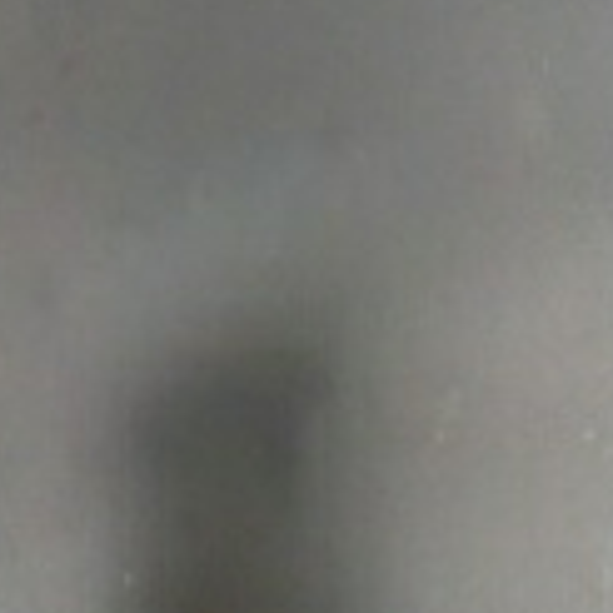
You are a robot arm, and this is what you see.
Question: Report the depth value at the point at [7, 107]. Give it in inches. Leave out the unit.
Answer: 6.2

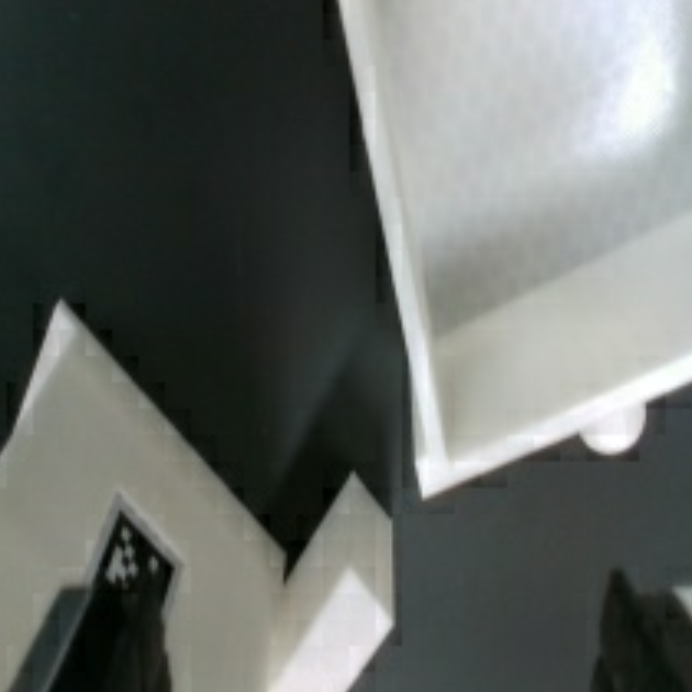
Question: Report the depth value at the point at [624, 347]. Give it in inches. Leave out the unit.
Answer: 5.5

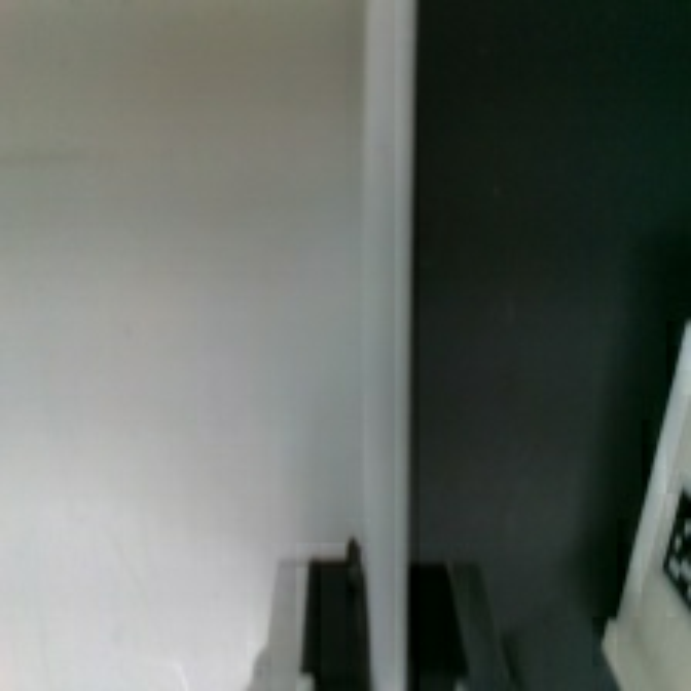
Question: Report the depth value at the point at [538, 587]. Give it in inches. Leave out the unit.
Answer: 8.2

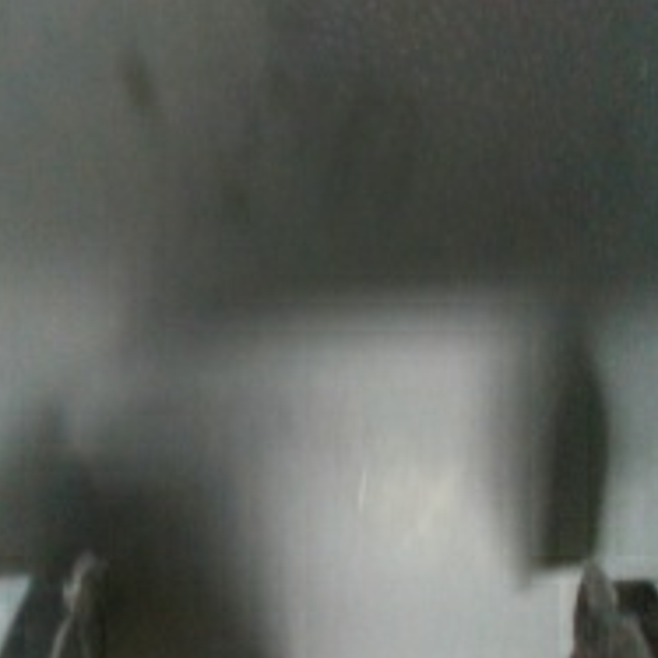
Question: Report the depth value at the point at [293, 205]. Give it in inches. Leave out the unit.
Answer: 3.1

